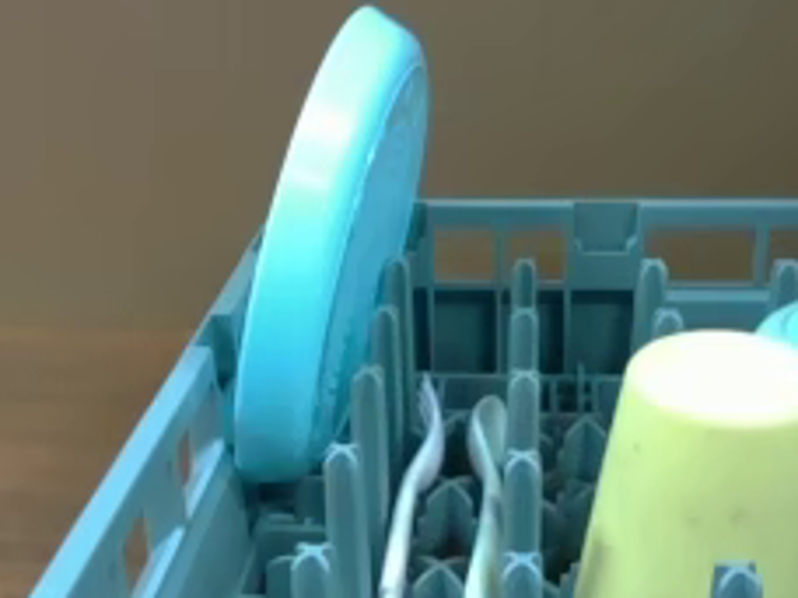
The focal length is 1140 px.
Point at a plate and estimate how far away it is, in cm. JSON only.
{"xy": [323, 260], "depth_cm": 34.7}
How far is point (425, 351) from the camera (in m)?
0.533
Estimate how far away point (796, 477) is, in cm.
29.8
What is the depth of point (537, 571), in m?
0.276
